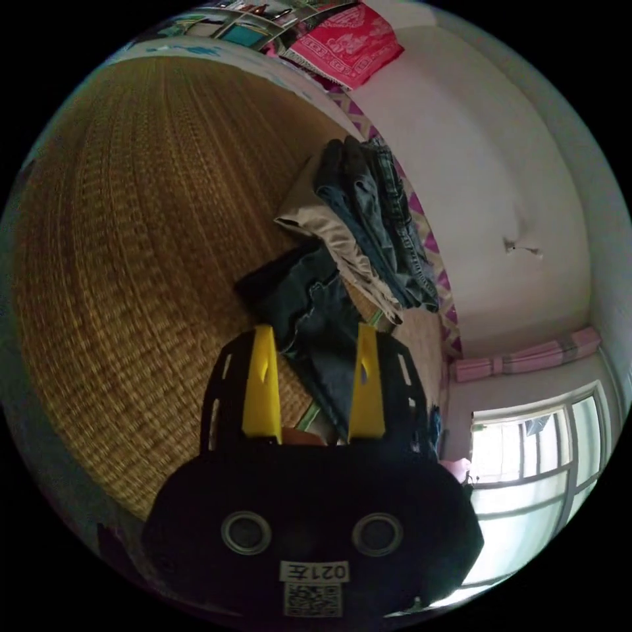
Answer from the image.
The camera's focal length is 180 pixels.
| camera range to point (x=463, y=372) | 1.888 metres |
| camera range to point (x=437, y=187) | 1.416 metres |
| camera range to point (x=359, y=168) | 0.256 metres |
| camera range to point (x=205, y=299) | 0.176 metres |
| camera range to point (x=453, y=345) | 2.184 metres |
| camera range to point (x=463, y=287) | 1.822 metres |
